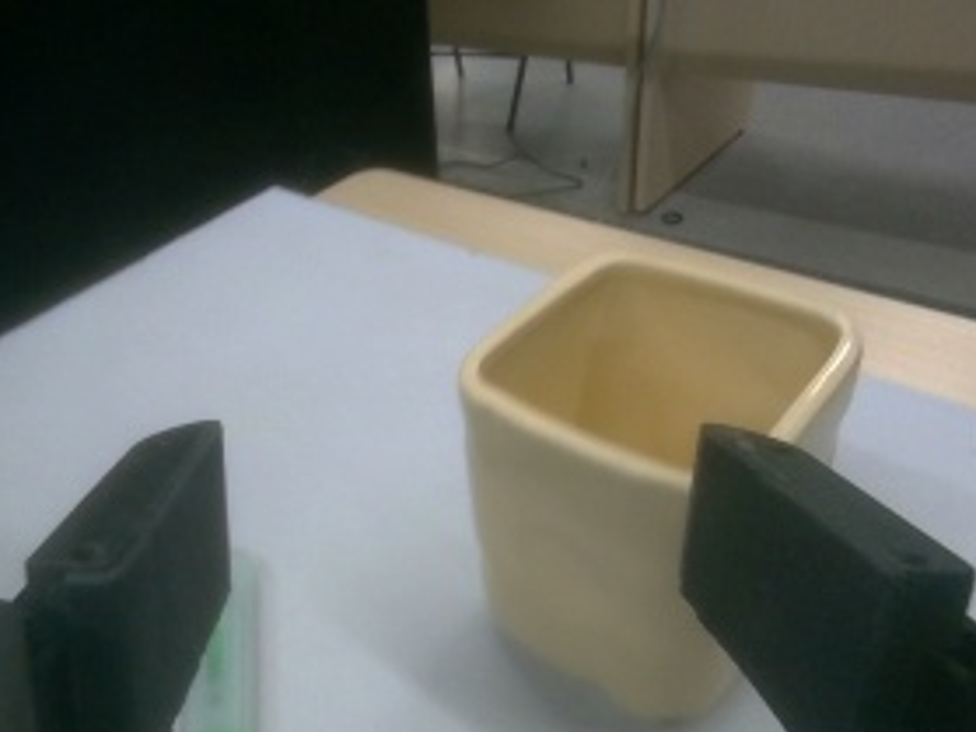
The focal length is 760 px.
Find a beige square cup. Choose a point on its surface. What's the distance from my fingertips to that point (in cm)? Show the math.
Where the fingertips would meet: at (447, 465), depth ≈ 11.2 cm
Beige square cup: at (652, 348), depth ≈ 24.2 cm
Forward = object depth - fingertip depth = 24.2 - 11.2 = 13.0 cm
Right of the fingertips ≈ 7.6 cm
Down from the fingertips ≈ -2.9 cm
Straight-line distance = √(forward² + right² + down²) = √(13.0² + 7.6² + (-2.9)²) = 15.3 cm
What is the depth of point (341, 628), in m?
0.28
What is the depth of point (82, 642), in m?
0.07
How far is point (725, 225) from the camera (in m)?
1.77
